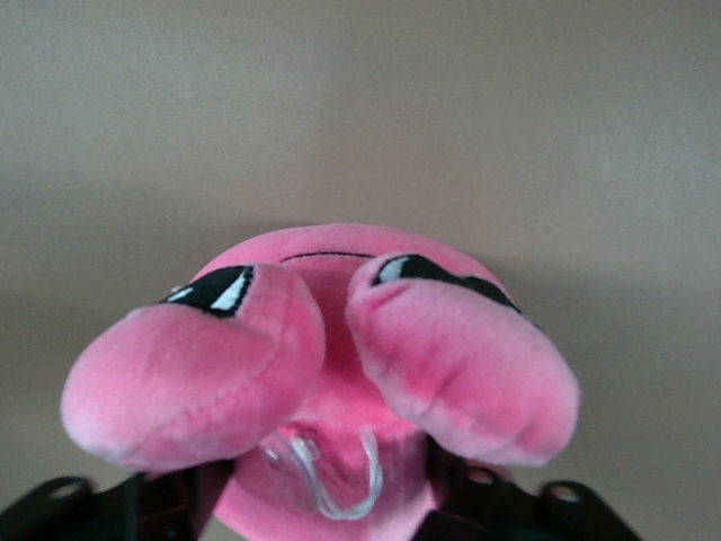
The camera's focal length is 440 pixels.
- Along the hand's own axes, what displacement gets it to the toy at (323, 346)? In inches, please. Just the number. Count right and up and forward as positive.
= (0.0, 1.7, -1.5)
